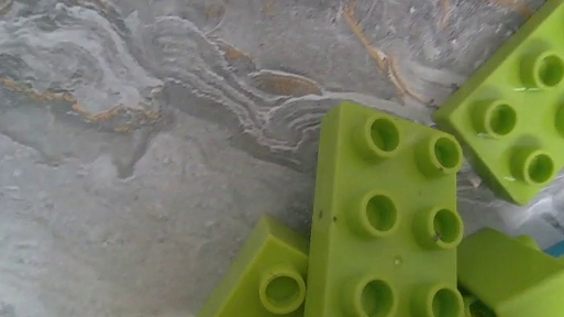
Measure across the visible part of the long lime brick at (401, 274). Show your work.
Actual span ≈ 3.1 cm
Edge pixels: (308, 268), (456, 278)
Span in pixels = √((456 - 308)² + (278 - 268)²) = 148 px
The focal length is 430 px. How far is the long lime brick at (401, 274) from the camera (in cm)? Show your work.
Depth = focal length · actual span / span in pixels = 430 · 3.1 / 148 = 9.0 cm
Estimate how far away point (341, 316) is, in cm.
8.1
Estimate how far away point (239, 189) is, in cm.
10.4
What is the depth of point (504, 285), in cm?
9.2
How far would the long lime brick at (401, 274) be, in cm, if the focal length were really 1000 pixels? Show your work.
Depth = focal length · actual span / span in pixels = 1000 · 3.1 / 148 = 20.9 cm
